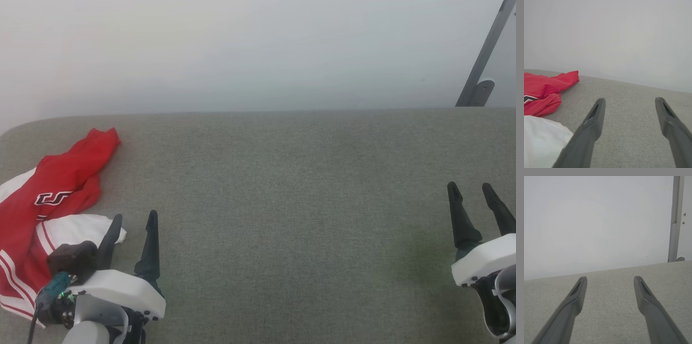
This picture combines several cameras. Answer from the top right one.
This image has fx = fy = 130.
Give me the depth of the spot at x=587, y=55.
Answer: roughly 59.4 centimetres
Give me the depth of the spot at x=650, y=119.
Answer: roughly 29.5 centimetres
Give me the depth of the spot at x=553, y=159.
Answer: roughly 19.5 centimetres
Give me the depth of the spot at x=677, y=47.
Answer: roughly 52.1 centimetres
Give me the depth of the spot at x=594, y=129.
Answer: roughly 8.8 centimetres
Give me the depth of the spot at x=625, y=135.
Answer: roughly 25.4 centimetres
